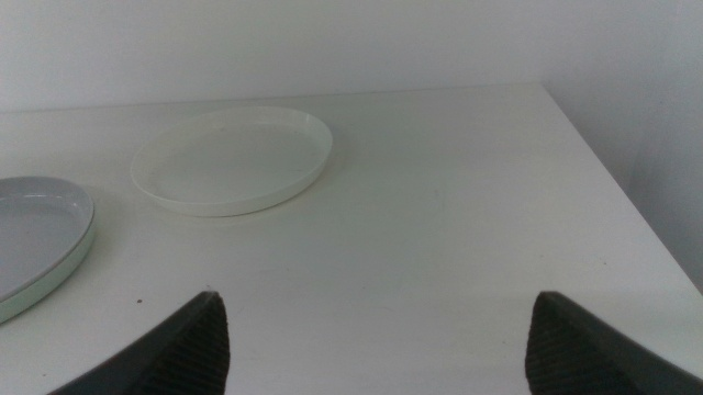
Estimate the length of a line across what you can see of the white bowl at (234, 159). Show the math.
Actual span ≈ 18.4 cm
Opposite edges: (132, 179), (333, 145)
Apparent span = √((333 − 132)² + (179 − 145)²) = 204 px
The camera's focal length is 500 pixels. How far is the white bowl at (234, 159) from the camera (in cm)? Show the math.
Distance from the camera = focal length × actual span / apparent span = 500 × 18.4 / 204 = 45.1 cm
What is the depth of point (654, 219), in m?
0.603
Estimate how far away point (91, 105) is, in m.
0.630
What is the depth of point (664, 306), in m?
0.307
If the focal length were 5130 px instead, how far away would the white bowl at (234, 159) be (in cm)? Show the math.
Distance from the camera = focal length × actual span / apparent span = 5130 × 18.4 / 204 = 462.7 cm
